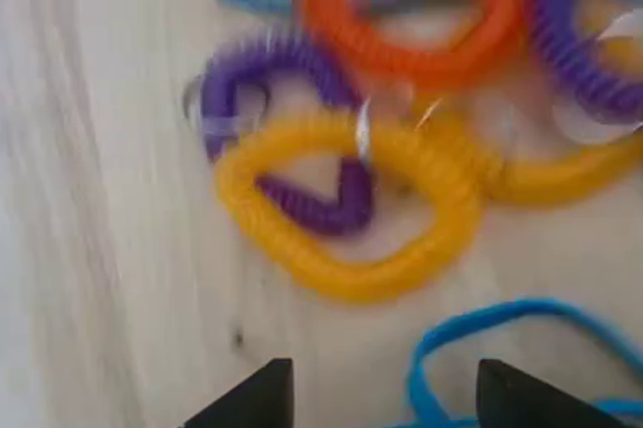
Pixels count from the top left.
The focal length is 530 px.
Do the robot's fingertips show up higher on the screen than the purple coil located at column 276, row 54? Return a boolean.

False.

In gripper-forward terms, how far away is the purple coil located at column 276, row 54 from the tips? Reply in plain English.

The forward offset of the purple coil located at column 276, row 54 from the gripper's fingertips along the tool axis is 4.7 cm.

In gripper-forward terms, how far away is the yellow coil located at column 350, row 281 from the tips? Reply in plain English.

The forward offset of the yellow coil located at column 350, row 281 from the gripper's fingertips along the tool axis is 2.0 cm.

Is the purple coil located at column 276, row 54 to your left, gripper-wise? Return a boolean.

True

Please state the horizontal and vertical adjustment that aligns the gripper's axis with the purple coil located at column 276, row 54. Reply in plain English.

To line the gripper up with the purple coil located at column 276, row 54 in its own frame, it should move 2.7 cm to the left and 6.4 cm up.

